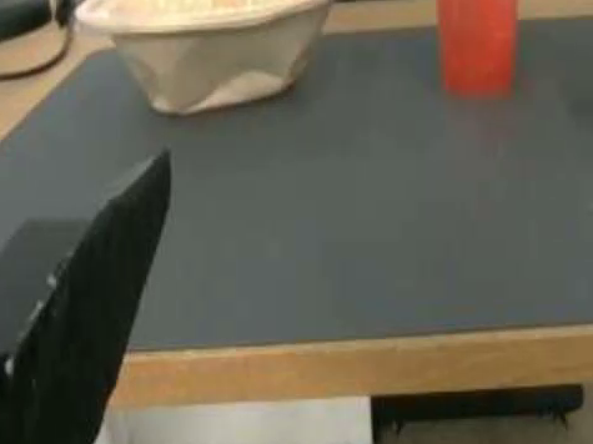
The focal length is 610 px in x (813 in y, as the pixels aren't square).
pixel (456,54) vs pixel (506,284) farther: pixel (456,54)
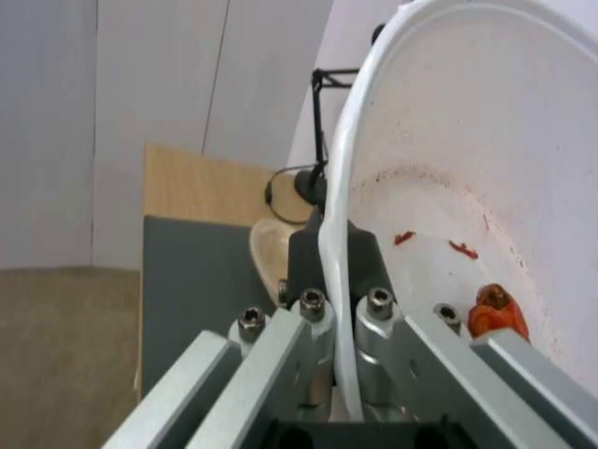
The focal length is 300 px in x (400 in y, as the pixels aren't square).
pixel (389,140) vs pixel (86,383) farther: pixel (86,383)
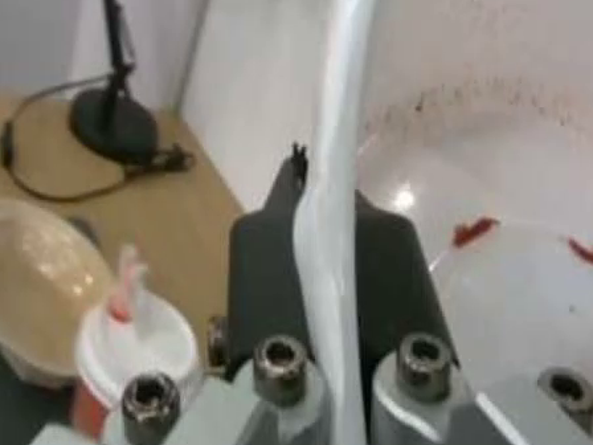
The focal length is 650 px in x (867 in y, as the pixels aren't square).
pixel (31,170) vs pixel (227,101) farther: pixel (227,101)
